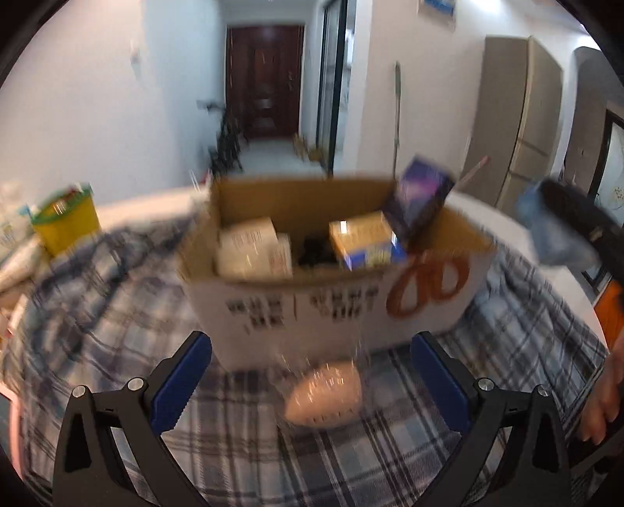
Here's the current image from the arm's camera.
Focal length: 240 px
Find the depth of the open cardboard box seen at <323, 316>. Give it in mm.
That's 139 mm.

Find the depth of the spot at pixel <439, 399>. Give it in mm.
That's 73 mm.

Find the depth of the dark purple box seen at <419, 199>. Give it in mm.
That's 204 mm.

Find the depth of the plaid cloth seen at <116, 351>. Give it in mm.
That's 156 mm.

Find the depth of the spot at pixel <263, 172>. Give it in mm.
That's 2514 mm.

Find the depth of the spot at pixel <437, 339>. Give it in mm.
That's 196 mm.

